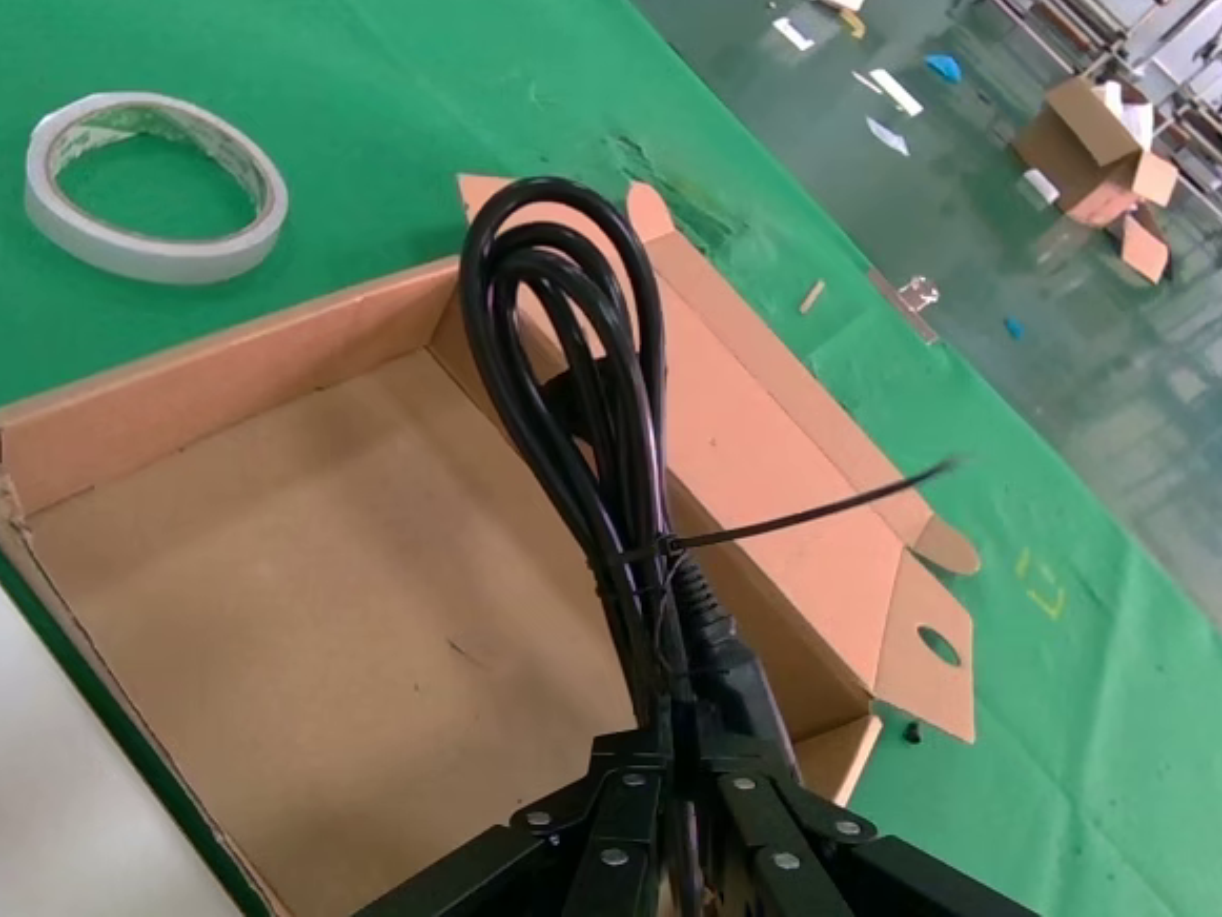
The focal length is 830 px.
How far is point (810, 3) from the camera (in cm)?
383.0
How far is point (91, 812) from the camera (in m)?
0.207
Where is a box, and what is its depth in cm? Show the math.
Location: (1080, 144)
Opposite edges: (1042, 111), (1136, 205)
Apparent size = sqrt((1136 - 1042)^2 + (205 - 111)^2) = 133 px
Actual size: about 61.2 cm
Depth = focal length * actual size / apparent size = 830 * 61.2 / 133 = 381.9 cm
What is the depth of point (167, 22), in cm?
39.8
